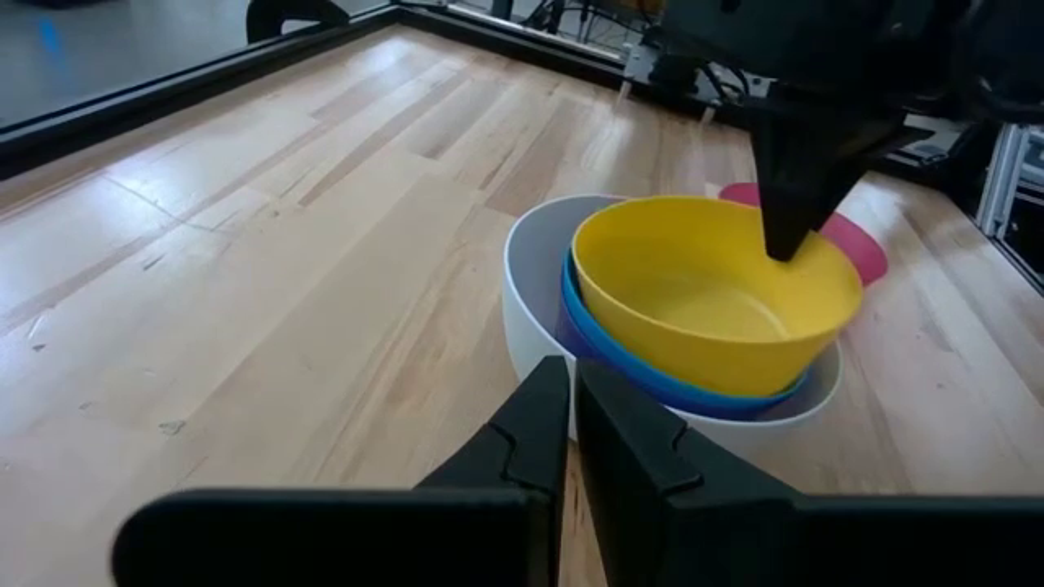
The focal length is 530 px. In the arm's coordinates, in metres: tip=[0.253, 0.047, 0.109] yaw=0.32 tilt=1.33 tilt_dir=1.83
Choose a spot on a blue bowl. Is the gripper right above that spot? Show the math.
Blue bowl: pixel (653, 375)
Spot straight below the gripper: below the image
Error right in the image ≈ 0.050 m
Error up in the image ≈ 0.067 m
Image right, in the arm's axes = (cos(yaw), sin(yaw)) = (cos(0.32), sin(0.32)) = (0.949, 0.315)
Image up, in the arm's axes = (-sin(yaw), cos(yaw)) = (-0.315, 0.949)
Move = error right · image right + error up · image up = 0.050 · (0.949, 0.315) + 0.067 · (-0.315, 0.949) = (0.026, 0.079) m
New position = tip + move = (0.253, 0.047) + (0.026, 0.079) = (0.279, 0.126) m
Length of the move = √(0.026² + 0.079²) = 0.083 m
Lined up (within 0.02 m)? 0.083 ≥ 0.02, so no
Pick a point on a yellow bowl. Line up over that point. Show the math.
Yellow bowl: pixel (710, 302)
Spot straight below the gripper: below the image
Error right in the image ≈ 0.103 m
Error up in the image ≈ 0.150 m
Image right, in the arm's axes = (cos(yaw), sin(yaw)) = (cos(0.32), sin(0.32)) = (0.949, 0.315)
Image up, in the arm's axes = (-sin(yaw), cos(yaw)) = (-0.315, 0.949)
Move = error right · image right + error up · image up = 0.103 · (0.949, 0.315) + 0.150 · (-0.315, 0.949) = (0.050, 0.175) m
New position = tip + move = (0.253, 0.047) + (0.050, 0.175) = (0.303, 0.222) m
Length of the move = √(0.050² + 0.175²) = 0.182 m
Already lined up (within 0.02 m)? 0.182 ≥ 0.02, so no
